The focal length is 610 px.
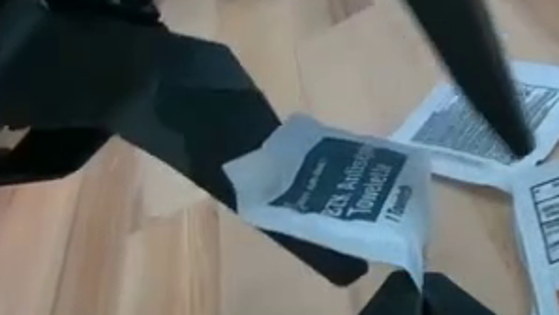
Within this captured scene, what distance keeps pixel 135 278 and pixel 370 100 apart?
0.12m

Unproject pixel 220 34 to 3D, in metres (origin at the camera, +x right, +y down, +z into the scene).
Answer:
(-0.033, -0.072, 0.374)

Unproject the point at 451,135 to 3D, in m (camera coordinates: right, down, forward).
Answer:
(0.059, -0.007, 0.204)

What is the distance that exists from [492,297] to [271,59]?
0.19 meters

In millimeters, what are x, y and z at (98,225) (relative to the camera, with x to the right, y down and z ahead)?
(-81, 32, 289)

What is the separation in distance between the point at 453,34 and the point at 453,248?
0.249 ft

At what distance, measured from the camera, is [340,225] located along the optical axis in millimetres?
117

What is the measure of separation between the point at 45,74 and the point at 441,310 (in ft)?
0.33

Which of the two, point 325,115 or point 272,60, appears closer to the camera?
point 325,115

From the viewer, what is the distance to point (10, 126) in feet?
0.45

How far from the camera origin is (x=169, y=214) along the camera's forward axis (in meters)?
0.27

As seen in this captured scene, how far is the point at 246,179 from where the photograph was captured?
13.6cm

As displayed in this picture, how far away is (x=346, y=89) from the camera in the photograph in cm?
26.2

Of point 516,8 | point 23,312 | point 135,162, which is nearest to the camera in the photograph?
point 516,8

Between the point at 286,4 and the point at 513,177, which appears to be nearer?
the point at 513,177

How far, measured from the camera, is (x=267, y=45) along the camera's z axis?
33.0cm

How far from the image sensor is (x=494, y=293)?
155mm

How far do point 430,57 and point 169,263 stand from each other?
0.13 metres

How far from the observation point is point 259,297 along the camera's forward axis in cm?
20.1

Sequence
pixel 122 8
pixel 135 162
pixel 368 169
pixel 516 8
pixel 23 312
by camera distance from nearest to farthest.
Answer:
pixel 368 169, pixel 122 8, pixel 516 8, pixel 23 312, pixel 135 162

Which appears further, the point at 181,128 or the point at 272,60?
the point at 272,60

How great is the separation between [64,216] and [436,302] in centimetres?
25.8

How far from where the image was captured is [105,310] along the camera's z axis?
24.0 cm
